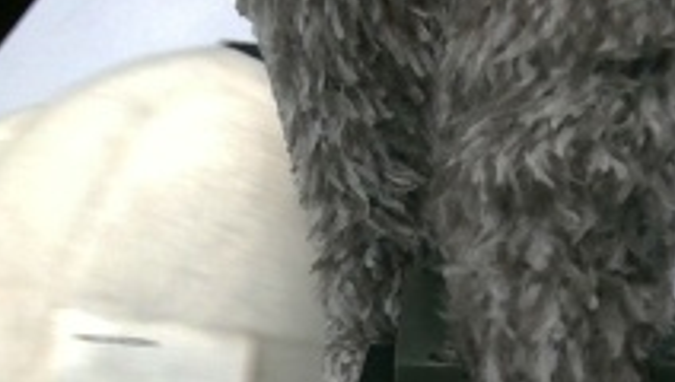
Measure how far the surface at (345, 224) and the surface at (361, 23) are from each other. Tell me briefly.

3 cm or so.

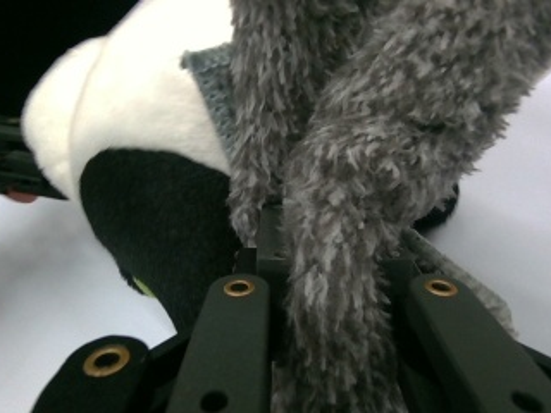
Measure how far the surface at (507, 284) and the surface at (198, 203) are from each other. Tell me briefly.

15 cm or so.

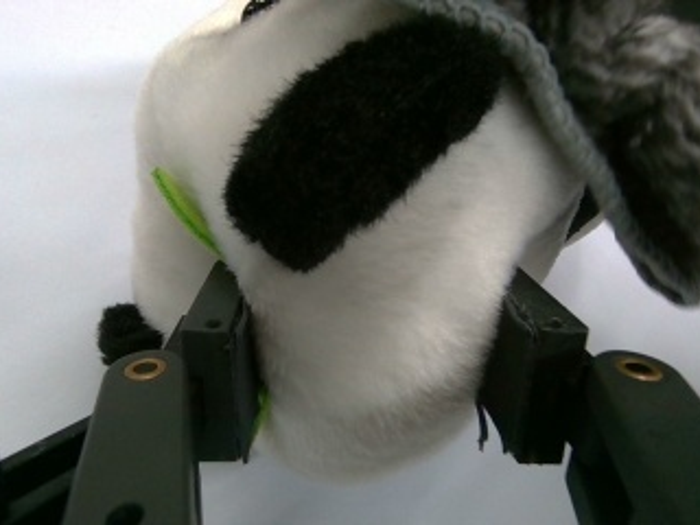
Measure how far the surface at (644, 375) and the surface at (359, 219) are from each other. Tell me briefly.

5 cm or so.

